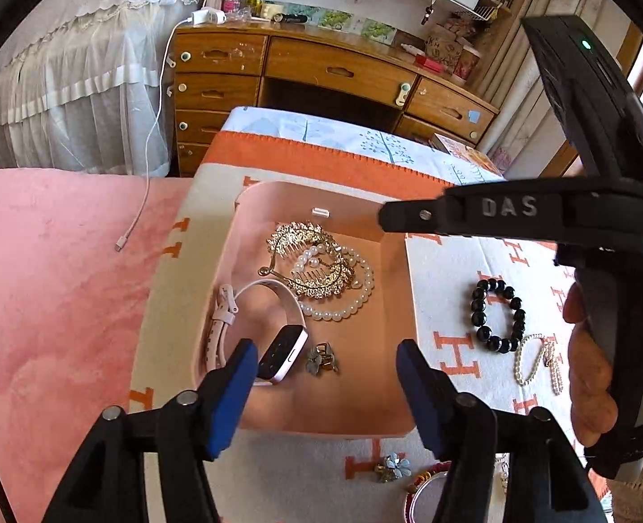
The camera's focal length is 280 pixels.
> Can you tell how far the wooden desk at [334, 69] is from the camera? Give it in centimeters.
roughly 74.3 cm
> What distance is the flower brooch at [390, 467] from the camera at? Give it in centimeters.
roughly 13.7 cm
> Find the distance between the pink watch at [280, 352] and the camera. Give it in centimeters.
roughly 16.1 cm
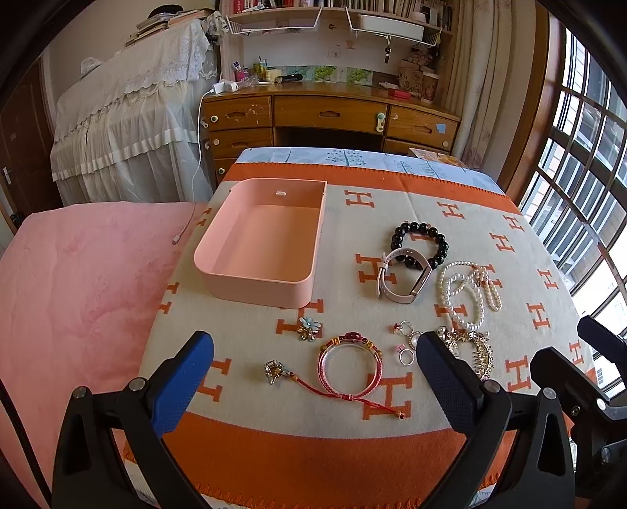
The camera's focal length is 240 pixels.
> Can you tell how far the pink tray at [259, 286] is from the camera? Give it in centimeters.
roughly 22.2 cm
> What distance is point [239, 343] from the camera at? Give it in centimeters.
roughly 22.1 cm
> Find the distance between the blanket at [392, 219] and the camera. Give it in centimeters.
roughly 34.9 cm
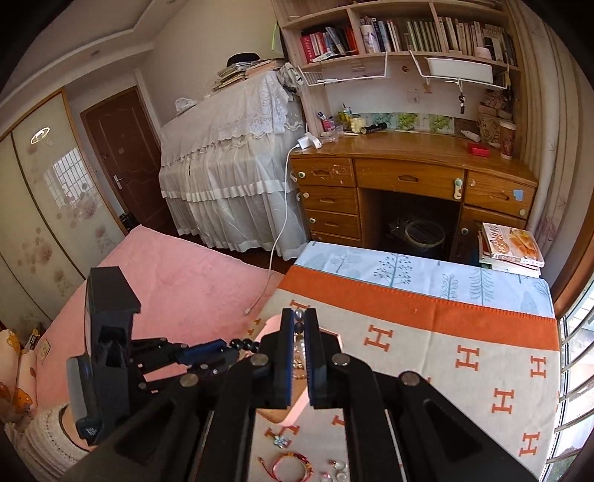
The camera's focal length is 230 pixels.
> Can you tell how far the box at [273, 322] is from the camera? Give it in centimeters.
roughly 40.2 cm
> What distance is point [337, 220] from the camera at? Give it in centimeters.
roughly 122.1 cm
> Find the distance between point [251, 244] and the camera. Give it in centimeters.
roughly 166.7 cm
